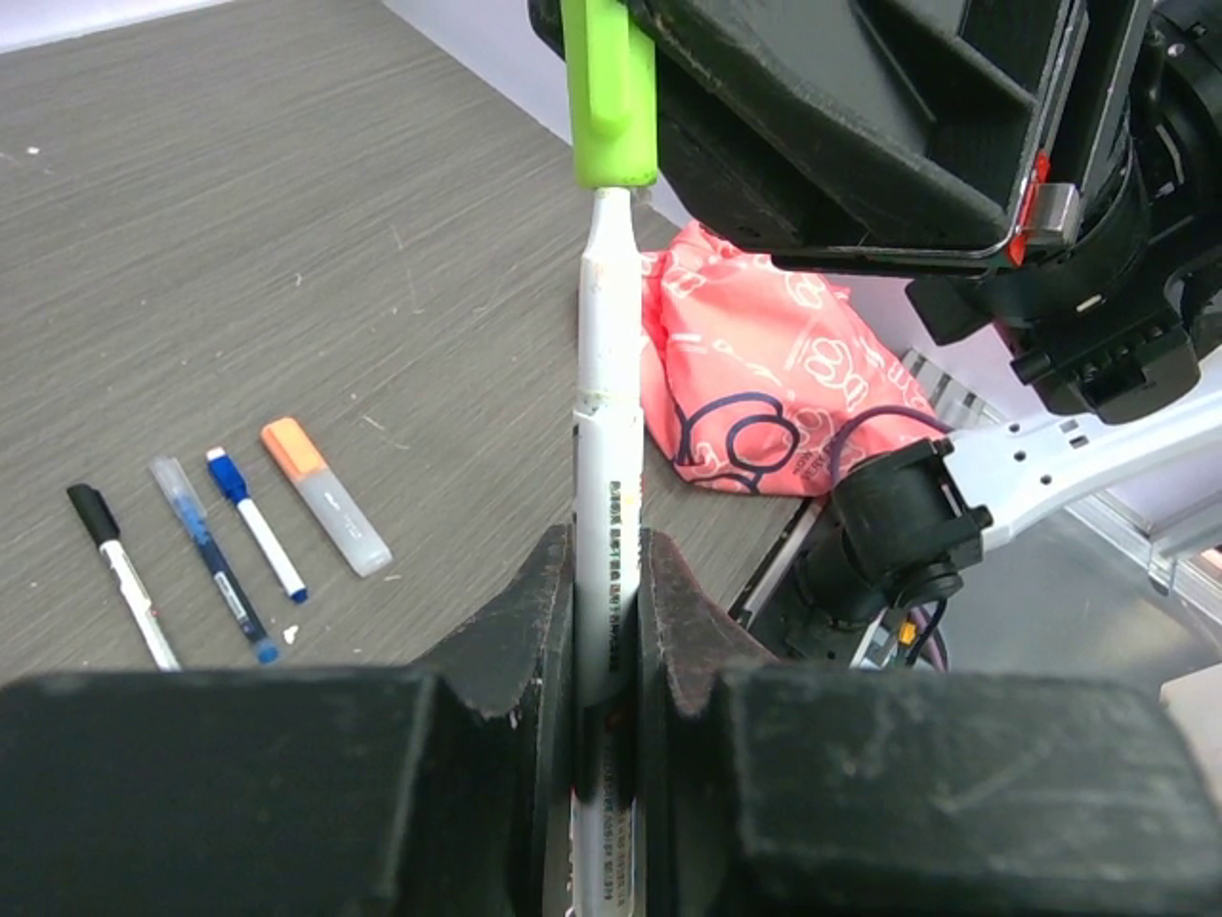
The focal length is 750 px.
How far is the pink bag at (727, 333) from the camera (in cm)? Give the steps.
Real span ≈ 22.0 cm
Edge pixels: (665, 250), (830, 472)
Span in pixels = √((830 − 665)² + (472 − 250)²) = 277 px
Depth = focal length × real span ÷ span in pixels = 750 × 22.0 ÷ 277 = 59.6 cm
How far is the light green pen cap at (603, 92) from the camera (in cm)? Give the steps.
Real span ≈ 1.1 cm
Edge pixels: (569, 95), (655, 90)
Span in pixels = √((655 − 569)² + (95 − 90)²) = 86 px
Depth = focal length × real span ÷ span in pixels = 750 × 1.1 ÷ 86 = 9.6 cm
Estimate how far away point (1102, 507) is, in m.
0.693
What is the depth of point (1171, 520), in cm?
68.9
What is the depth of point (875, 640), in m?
0.540
